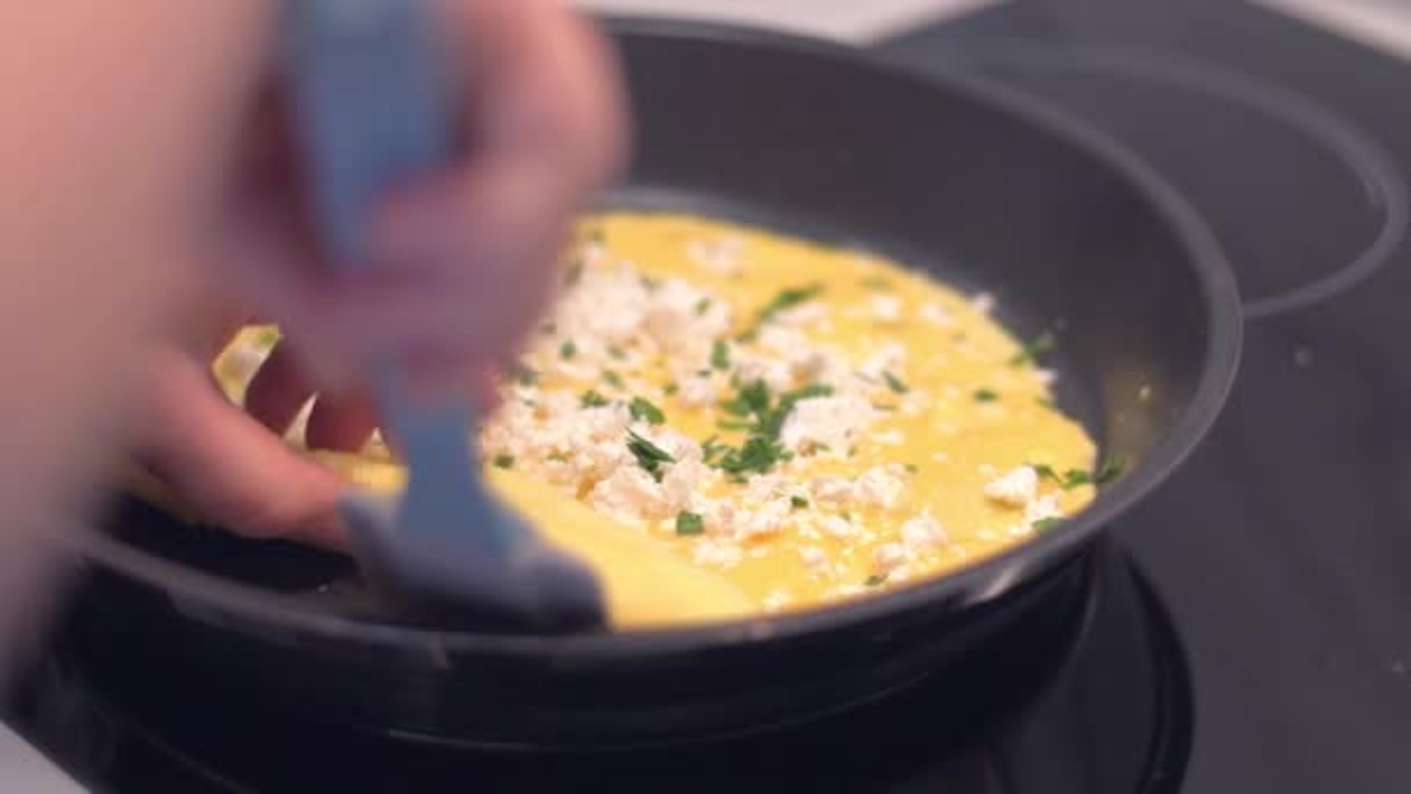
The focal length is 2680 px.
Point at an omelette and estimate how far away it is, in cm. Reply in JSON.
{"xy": [764, 414], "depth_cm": 61.4}
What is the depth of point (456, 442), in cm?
44.4
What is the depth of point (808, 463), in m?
0.595
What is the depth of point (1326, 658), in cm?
54.8
